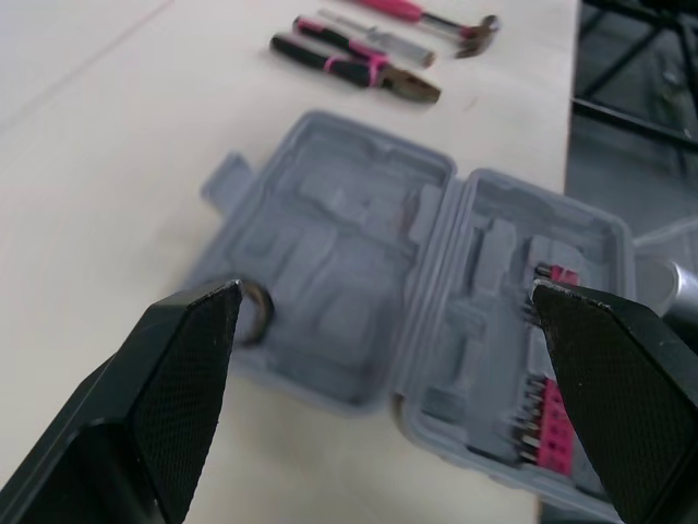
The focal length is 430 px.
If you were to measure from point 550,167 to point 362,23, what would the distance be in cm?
24.0

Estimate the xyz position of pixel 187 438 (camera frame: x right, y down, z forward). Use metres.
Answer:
(-0.027, 0.030, 0.070)

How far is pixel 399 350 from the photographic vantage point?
22.4cm

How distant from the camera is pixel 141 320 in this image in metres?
0.073

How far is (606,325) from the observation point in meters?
0.075

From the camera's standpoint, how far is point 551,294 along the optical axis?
0.314 feet

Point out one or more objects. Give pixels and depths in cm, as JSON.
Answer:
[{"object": "hammer", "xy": [436, 18], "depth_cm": 43.2}]

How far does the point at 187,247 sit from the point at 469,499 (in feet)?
0.674

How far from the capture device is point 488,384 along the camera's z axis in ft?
0.753

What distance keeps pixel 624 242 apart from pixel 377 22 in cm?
31.7

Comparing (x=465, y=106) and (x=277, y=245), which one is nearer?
(x=277, y=245)

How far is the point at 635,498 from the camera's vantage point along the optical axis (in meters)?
0.067

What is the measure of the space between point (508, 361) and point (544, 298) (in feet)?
0.502

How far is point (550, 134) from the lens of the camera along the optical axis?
0.371m

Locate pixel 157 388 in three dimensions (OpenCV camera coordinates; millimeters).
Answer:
(-28, 19, 62)

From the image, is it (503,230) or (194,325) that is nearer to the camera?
(194,325)

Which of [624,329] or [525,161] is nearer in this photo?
[624,329]

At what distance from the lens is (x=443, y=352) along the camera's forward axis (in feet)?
0.767
